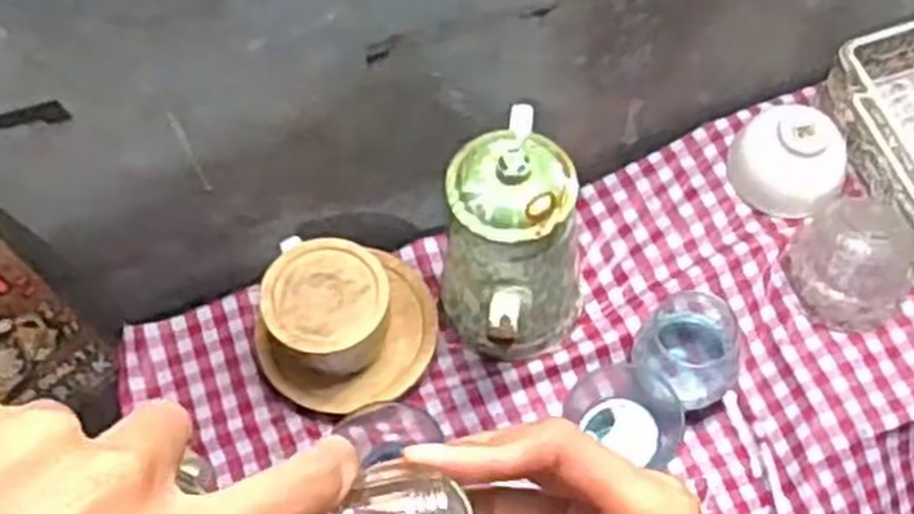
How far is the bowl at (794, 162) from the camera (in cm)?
87.0
